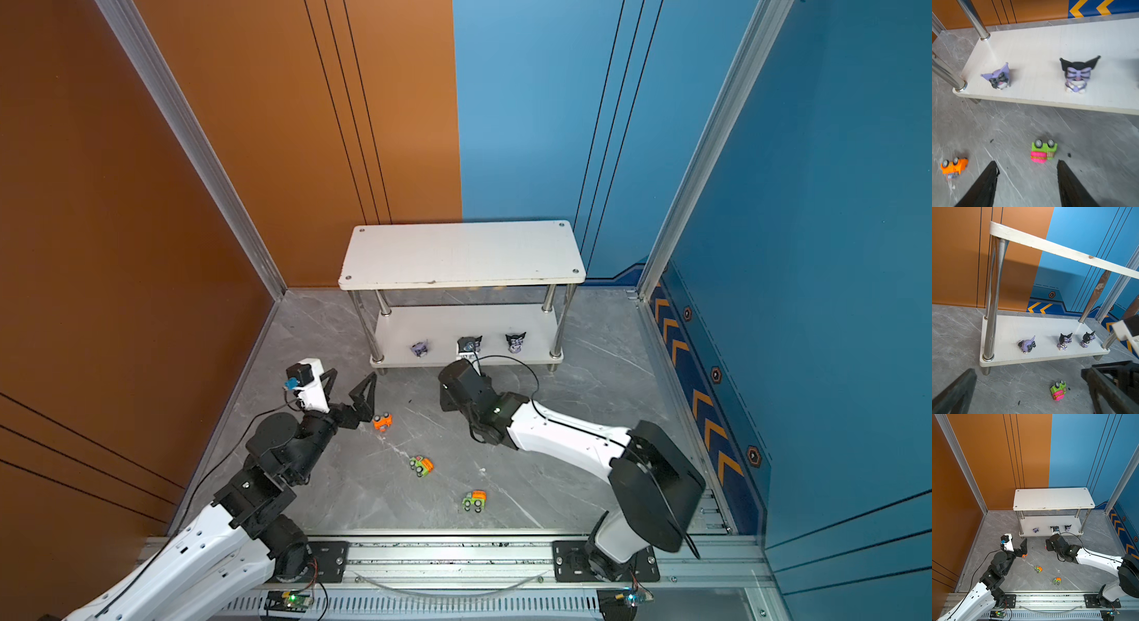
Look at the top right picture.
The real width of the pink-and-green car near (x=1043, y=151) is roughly 0.04 metres.
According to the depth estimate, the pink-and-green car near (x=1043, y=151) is 0.21 metres from the camera.
